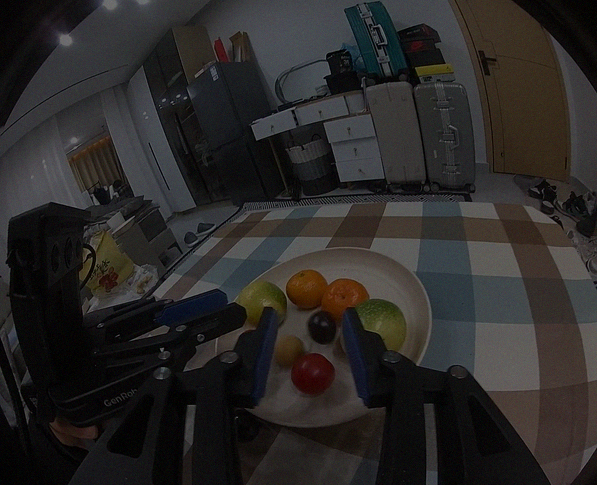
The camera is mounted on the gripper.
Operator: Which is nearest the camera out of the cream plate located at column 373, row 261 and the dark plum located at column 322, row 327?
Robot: the dark plum
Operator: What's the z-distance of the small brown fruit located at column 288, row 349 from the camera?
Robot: around 19 cm
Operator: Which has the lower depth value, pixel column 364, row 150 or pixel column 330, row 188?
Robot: pixel column 364, row 150
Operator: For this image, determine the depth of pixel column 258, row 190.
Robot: around 269 cm
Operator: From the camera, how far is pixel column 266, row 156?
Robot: around 251 cm
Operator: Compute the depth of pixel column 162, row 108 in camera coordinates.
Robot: around 249 cm
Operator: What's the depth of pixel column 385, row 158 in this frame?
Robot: around 174 cm
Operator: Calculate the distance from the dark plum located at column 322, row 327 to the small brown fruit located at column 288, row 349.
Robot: around 4 cm
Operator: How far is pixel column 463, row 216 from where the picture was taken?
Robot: around 31 cm
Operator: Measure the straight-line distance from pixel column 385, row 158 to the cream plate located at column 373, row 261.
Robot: around 180 cm
